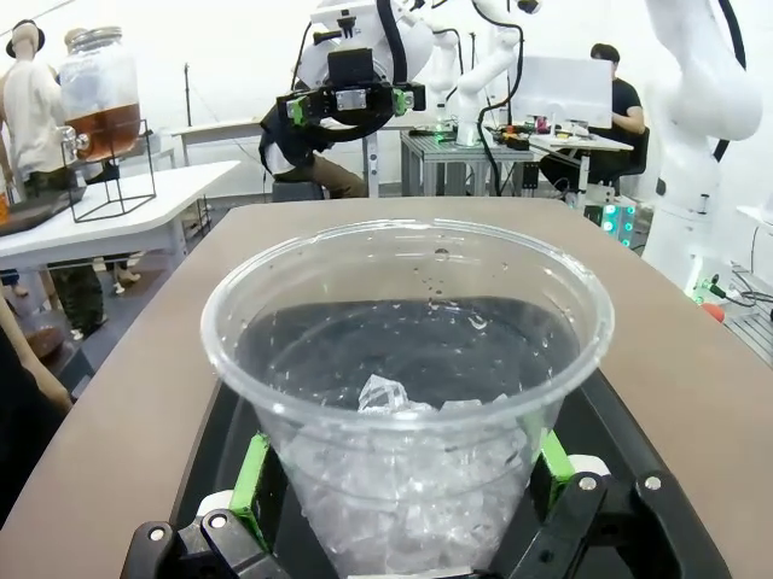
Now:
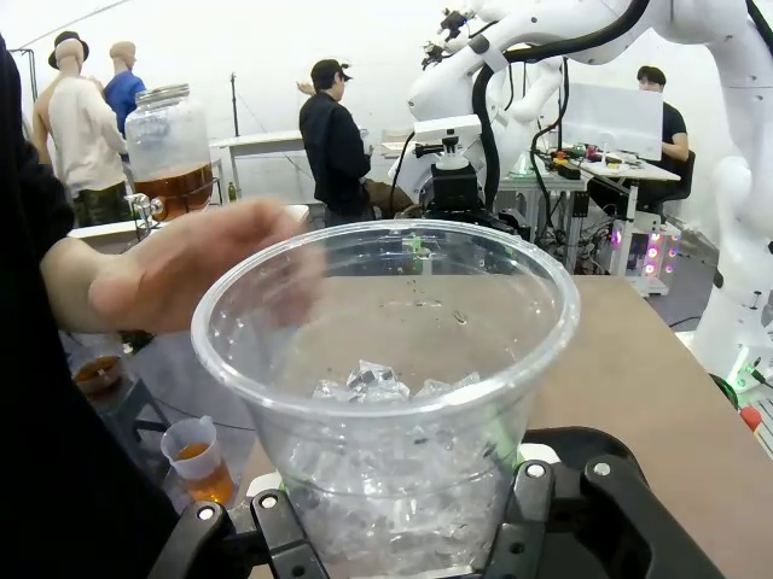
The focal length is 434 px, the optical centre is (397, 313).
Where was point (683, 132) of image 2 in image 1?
[637, 105]
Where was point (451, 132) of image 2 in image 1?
[345, 13]
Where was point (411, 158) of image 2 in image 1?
[313, 49]
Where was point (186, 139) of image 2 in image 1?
[117, 78]
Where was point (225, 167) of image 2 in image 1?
[177, 156]
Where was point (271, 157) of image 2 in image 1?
[222, 144]
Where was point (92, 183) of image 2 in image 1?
[42, 165]
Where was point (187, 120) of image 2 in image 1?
[119, 61]
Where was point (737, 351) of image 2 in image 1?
[690, 263]
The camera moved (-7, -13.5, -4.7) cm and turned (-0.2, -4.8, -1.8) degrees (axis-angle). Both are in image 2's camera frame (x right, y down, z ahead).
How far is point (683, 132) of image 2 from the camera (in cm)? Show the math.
In image 1: (637, 105)
Lens distortion: too large to triangulate
Depth by eye ≈ 227.0 cm
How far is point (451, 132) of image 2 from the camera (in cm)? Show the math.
In image 1: (345, 13)
Lens distortion: too large to triangulate
Depth by eye ≈ 45.3 cm
